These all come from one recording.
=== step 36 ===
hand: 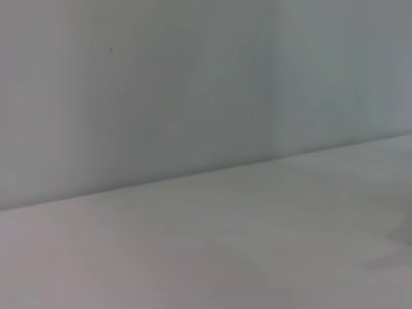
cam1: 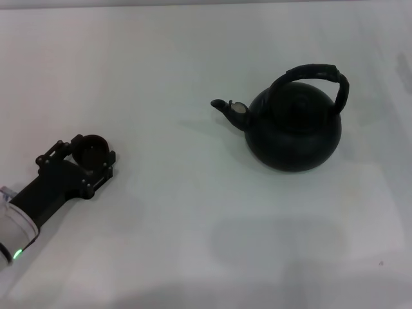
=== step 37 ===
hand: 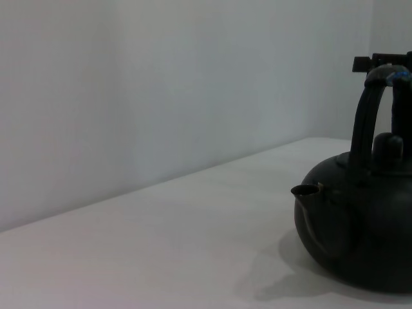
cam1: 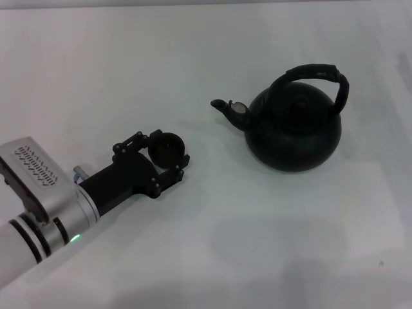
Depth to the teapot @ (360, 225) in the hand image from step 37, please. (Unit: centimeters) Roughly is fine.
28
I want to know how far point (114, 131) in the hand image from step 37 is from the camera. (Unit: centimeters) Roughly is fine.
50
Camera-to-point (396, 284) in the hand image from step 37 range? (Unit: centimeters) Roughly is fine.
28
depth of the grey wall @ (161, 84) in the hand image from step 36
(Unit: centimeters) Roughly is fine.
48
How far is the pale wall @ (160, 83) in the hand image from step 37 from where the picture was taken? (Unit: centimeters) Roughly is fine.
53
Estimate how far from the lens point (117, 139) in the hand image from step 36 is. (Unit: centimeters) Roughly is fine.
46
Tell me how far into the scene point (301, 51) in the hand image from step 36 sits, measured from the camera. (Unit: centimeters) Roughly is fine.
57
